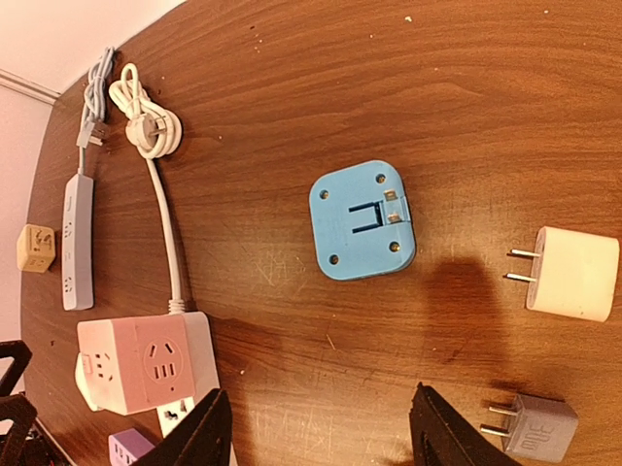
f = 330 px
L/R offset from the fingertips to the plug at (570,281):
right 12cm
end effector lateral offset to the white power strip at (79,191):
left 30cm
the white power strip at (79,191) depth along approach from the gripper tips:
27cm
the plug at (570,281) along-axis offset from the fingertips:
4cm
